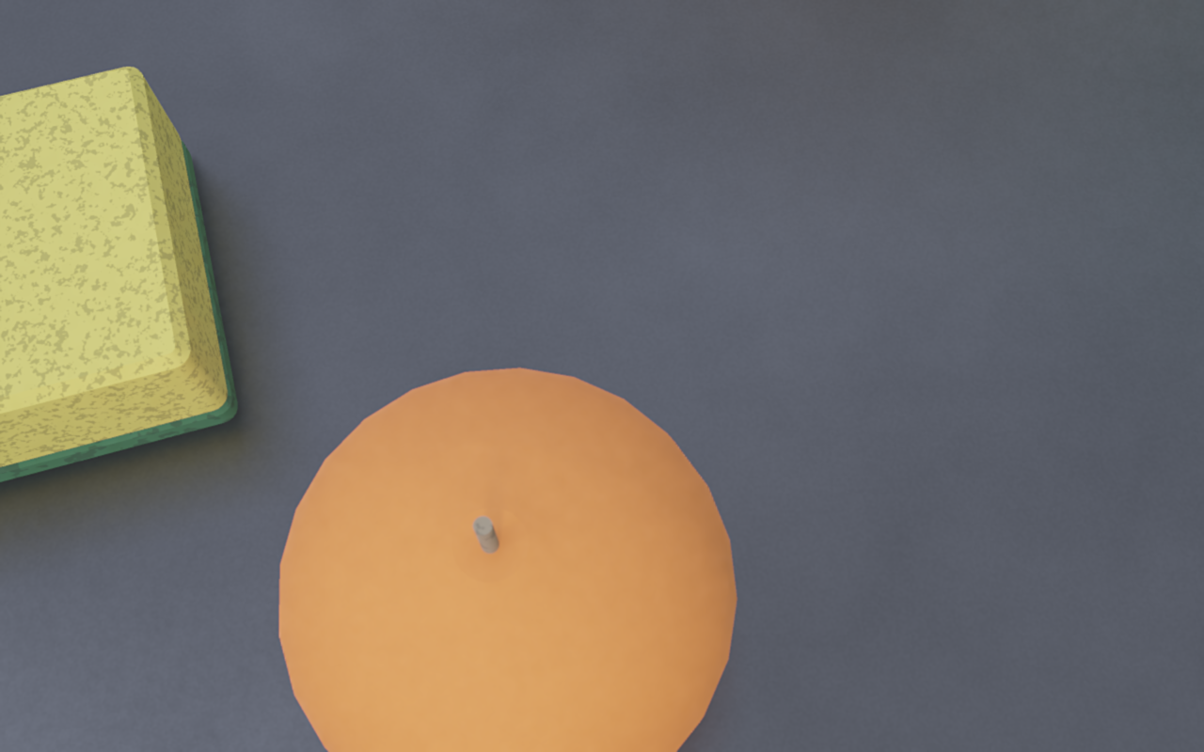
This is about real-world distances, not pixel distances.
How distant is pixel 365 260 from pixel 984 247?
5.08 inches

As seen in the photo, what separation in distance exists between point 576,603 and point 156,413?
0.345ft

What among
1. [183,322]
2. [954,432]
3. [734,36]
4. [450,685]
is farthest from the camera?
[734,36]

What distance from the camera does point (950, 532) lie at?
0.753 ft

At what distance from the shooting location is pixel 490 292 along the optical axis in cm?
24.9

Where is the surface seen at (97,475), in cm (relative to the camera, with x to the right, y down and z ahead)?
(-9.8, 1.9, 23.5)

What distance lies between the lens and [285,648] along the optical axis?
6.98 inches

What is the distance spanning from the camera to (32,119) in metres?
0.228

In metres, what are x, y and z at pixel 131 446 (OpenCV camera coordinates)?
(-0.092, 0.014, 0.236)

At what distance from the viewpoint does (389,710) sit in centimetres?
16.2

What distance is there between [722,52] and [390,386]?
0.347 ft

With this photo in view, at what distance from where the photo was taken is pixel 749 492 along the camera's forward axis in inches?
9.16

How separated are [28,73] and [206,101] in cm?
4.1

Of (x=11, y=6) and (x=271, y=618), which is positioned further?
(x=11, y=6)

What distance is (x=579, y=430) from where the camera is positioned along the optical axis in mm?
174

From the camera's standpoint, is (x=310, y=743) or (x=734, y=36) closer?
(x=310, y=743)

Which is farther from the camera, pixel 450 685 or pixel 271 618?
pixel 271 618

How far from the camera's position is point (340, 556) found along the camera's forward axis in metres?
0.167

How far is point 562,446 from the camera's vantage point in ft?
0.559

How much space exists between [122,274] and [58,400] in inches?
0.97

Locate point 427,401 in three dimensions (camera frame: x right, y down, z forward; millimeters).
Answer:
(-26, 4, 180)

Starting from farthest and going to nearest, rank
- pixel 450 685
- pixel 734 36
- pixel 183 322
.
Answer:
1. pixel 734 36
2. pixel 183 322
3. pixel 450 685

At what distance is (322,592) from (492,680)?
28 millimetres
